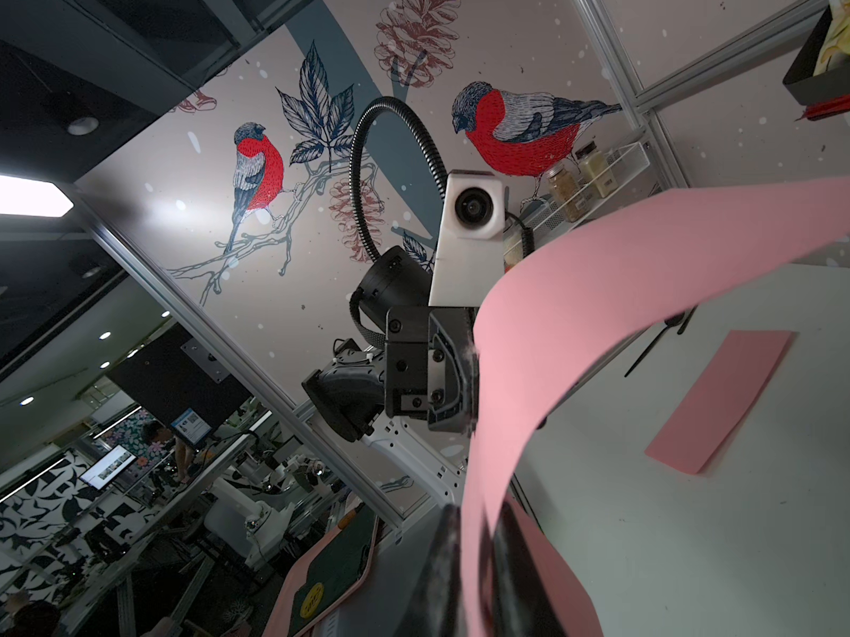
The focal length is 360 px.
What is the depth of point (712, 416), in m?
0.587
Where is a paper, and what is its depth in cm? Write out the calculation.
Location: (725, 390)
Endpoints: (698, 378), (746, 412)
Apparent span = √((746 − 698)² + (412 − 378)²) = 59 px
Physical span ≈ 9.5 cm
Depth = focal length × physical span / apparent span = 360 × 9.5 / 59 = 58.0 cm
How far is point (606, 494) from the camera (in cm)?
60.0
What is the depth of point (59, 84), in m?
2.172
